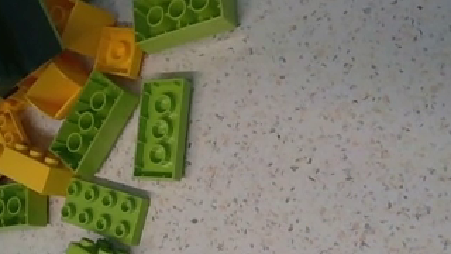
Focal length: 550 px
Keeping the camera still, which direction would the studded green brick seen at (x=103, y=208) have to move to be centred left-to-right in the image? Answer left or right. Answer: Right.
Does the studded green brick seen at (x=103, y=208) have a width below 2cm? Answer: No.
